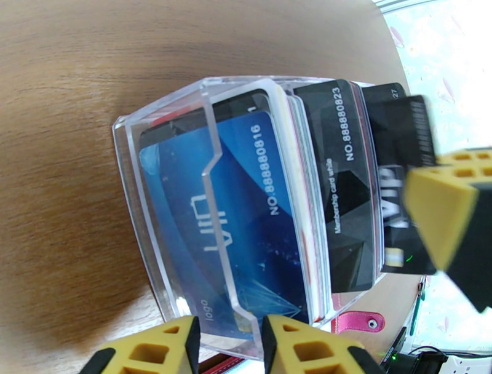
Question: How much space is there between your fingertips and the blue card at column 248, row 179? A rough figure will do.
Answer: Looks like 6 cm.

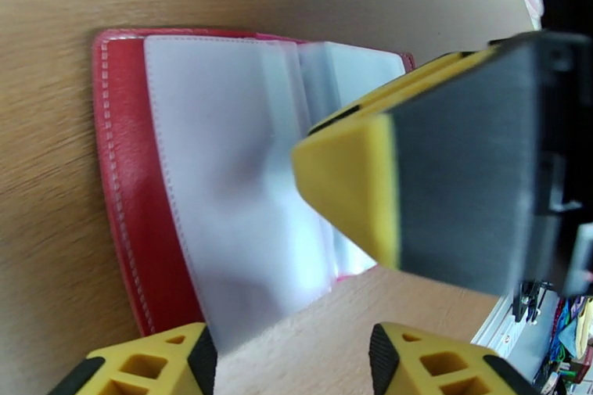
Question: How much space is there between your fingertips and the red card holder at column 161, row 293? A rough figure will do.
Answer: Looks like 5 cm.

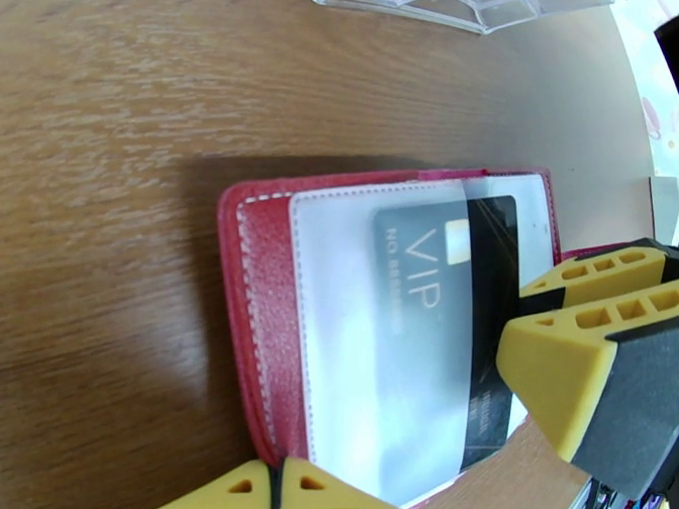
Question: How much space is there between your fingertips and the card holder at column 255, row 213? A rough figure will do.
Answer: Looks like 6 cm.

